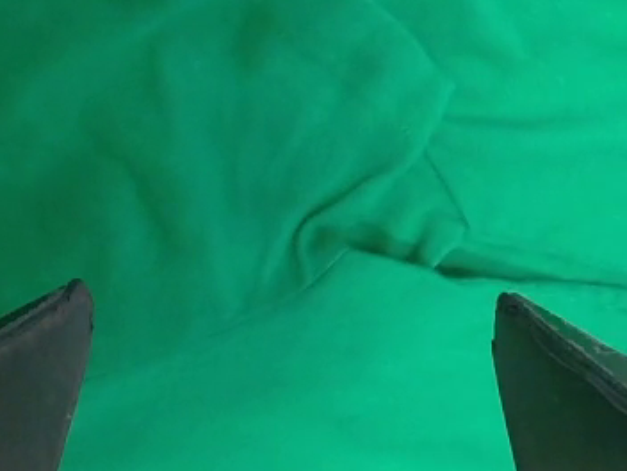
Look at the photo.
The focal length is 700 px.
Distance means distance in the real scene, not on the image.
- How far is point x=125, y=111 away from point x=483, y=122? A rough figure will do.
- 13 centimetres.
- Would point x=483, y=122 be more than 50 centimetres from the camera in this shot? Write 1 for yes and 0 for no.
- 0
- What's the camera depth reading for point x=138, y=322? A rough figure will do.
- 21 centimetres.
